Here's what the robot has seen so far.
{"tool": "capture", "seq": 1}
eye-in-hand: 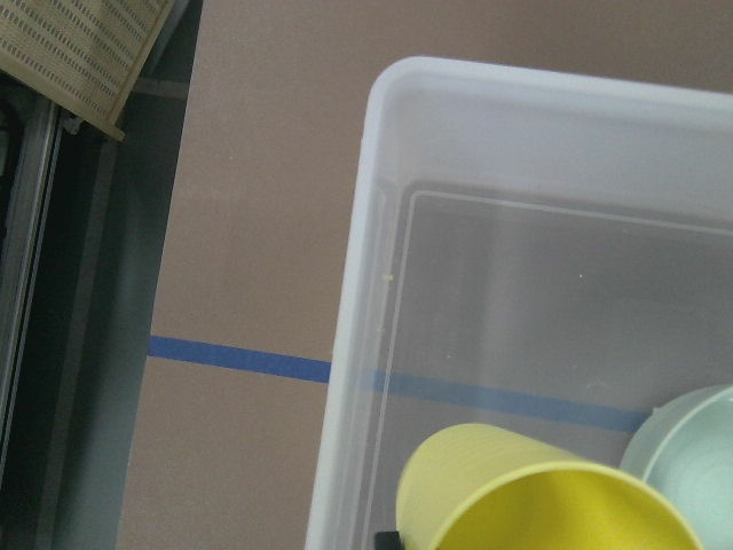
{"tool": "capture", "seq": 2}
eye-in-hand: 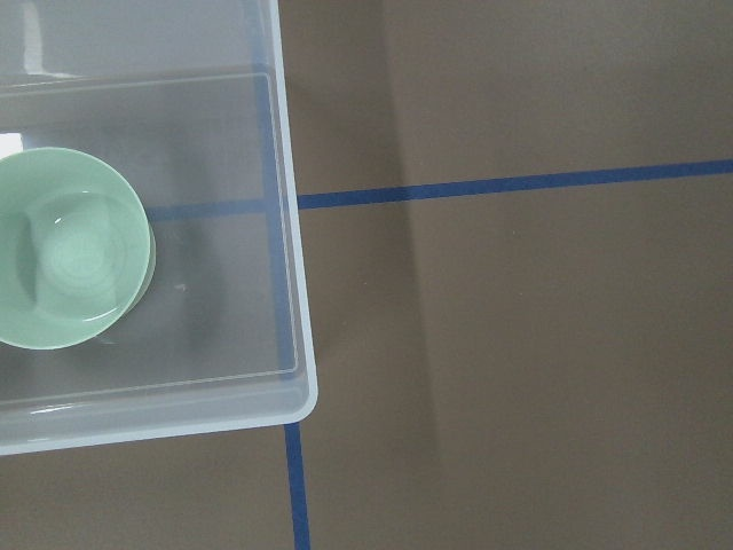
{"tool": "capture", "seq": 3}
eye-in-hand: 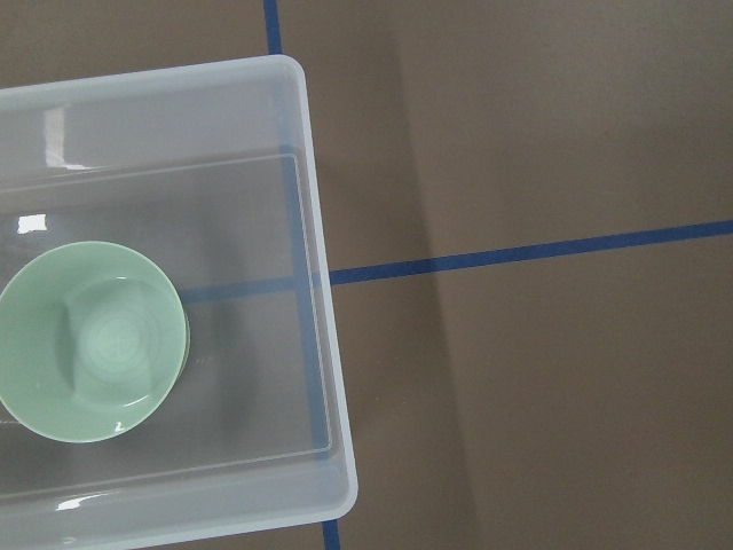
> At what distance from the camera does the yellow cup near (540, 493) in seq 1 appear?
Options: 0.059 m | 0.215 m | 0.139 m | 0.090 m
0.215 m
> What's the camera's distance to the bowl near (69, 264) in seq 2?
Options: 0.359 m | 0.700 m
0.359 m
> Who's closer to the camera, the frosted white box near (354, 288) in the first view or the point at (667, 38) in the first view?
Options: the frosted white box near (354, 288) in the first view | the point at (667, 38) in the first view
the frosted white box near (354, 288) in the first view
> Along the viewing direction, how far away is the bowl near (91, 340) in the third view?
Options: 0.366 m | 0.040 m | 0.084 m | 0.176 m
0.366 m
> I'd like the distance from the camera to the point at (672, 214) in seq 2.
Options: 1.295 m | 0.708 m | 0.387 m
0.387 m
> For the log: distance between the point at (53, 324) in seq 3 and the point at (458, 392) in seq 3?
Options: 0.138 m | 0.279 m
0.279 m
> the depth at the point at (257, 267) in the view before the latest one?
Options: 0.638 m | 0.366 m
0.366 m
